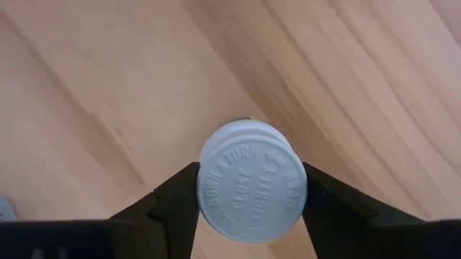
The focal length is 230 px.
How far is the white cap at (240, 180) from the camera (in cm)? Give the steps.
Physical size: about 4.2 cm
Edge pixels: (197, 180), (306, 180)
Size in the image = 306 - 197 = 109 px
Depth = focal length * physical size / size in the image = 230 * 4.2 / 109 = 8.9 cm
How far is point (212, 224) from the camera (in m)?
0.09
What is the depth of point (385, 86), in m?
0.18
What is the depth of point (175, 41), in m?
0.18
